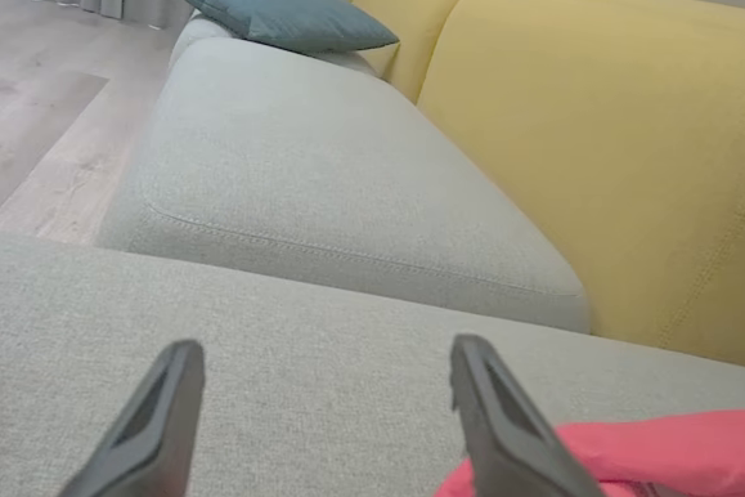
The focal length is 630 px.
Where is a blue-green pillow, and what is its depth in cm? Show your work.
Location: (279, 13)
Edge pixels: (186, 0), (388, 29)
Apparent size = √((388 - 186)² + (29 - 0)²) = 204 px
Real size ≈ 56.6 cm
Depth = focal length · real size / apparent size = 630 · 56.6 / 204 = 174.8 cm
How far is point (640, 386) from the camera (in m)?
0.456
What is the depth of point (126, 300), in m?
0.385
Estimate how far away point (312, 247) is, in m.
0.643
